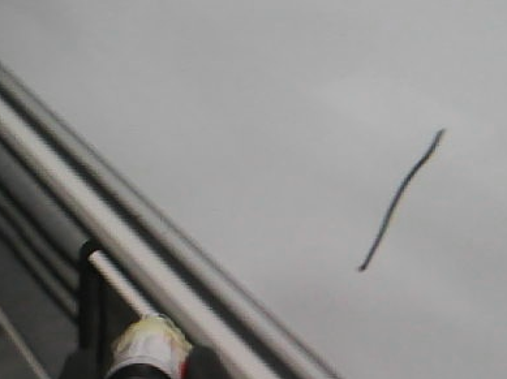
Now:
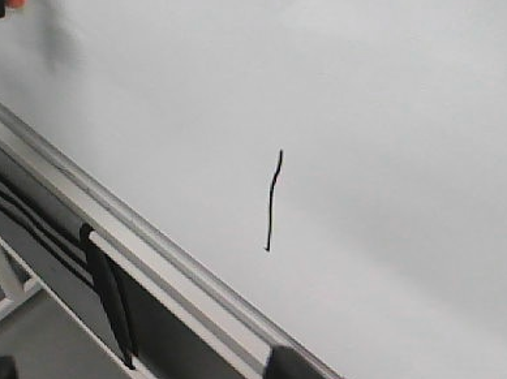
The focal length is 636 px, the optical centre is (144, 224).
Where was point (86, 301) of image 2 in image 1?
[57, 336]
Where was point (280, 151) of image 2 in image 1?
[440, 131]
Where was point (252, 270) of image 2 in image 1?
[324, 298]
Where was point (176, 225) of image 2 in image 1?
[230, 238]
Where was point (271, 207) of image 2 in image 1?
[393, 210]
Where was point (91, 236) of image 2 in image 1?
[93, 257]
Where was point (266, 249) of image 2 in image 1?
[360, 268]
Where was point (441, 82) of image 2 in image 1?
out of view
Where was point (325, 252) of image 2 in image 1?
[457, 272]
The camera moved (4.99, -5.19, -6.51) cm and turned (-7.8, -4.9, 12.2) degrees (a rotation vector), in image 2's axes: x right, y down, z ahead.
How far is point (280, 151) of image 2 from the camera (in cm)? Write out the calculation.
Same point in image 1: (440, 131)
Lens distortion: small
With the camera's turn undone = (440, 131) rotated by (7.8, 4.9, -12.2) degrees = (483, -38)
Parallax in x = 483 - 280 = 203 px
Pixels from centre = 483 - 144 = 339 px
Depth = (focal length * move right - pixels from centre * move ahead) / parallax = (636 * 4.99 - 339 * (-6.51)) / 203 = (3173.64 - (-2206.89)) / 203 = 5380.53 / 203 = 26.5 cm
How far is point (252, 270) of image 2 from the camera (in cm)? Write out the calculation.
Same point in image 1: (324, 298)
Lens distortion: small
With the camera's turn undone = (324, 298) rotated by (7.8, 4.9, -12.2) degrees = (386, 166)
Parallax in x = 386 - 252 = 134 px
Pixels from centre = 386 - 144 = 242 px
Depth = (focal length * move right - pixels from centre * move ahead) / parallax = (636 * 4.99 - 242 * (-6.51)) / 134 = (3173.64 - (-1575.42)) / 134 = 4749.06 / 134 = 35.4 cm
